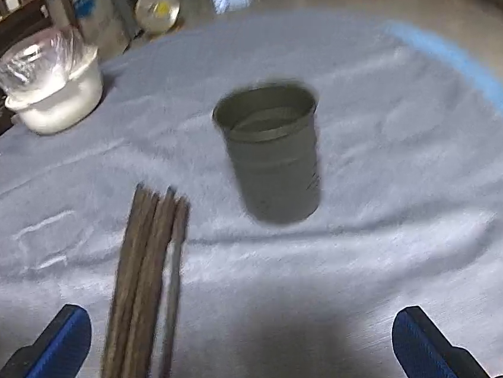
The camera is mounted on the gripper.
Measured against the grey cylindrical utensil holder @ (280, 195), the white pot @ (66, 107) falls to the left in the image.
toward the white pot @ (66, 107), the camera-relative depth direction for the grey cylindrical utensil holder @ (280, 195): farther
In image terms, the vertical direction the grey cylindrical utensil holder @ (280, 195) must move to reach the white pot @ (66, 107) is up.
